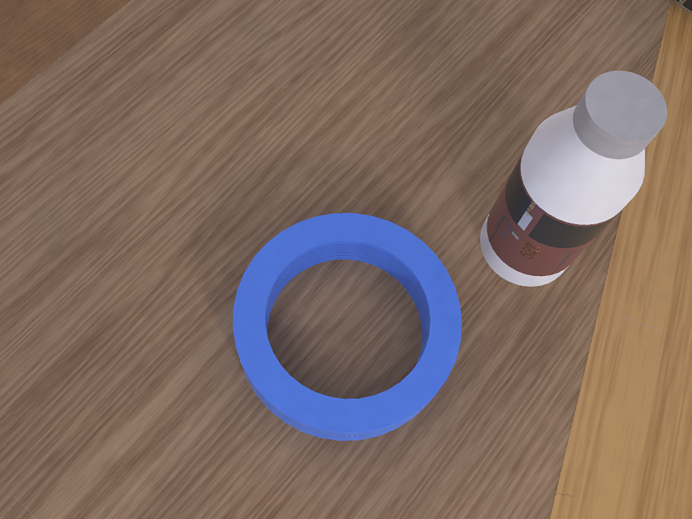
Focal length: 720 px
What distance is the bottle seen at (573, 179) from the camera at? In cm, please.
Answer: The camera sees the bottle seen at (573, 179) at a depth of 28 centimeters.
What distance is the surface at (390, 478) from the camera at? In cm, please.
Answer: The camera sees the surface at (390, 478) at a depth of 33 centimeters.
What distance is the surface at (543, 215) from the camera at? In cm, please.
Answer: The camera sees the surface at (543, 215) at a depth of 30 centimeters.
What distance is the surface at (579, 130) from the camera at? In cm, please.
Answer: The camera sees the surface at (579, 130) at a depth of 27 centimeters.
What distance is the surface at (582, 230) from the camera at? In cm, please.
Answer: The camera sees the surface at (582, 230) at a depth of 30 centimeters.
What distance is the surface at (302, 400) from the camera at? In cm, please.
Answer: The camera sees the surface at (302, 400) at a depth of 32 centimeters.
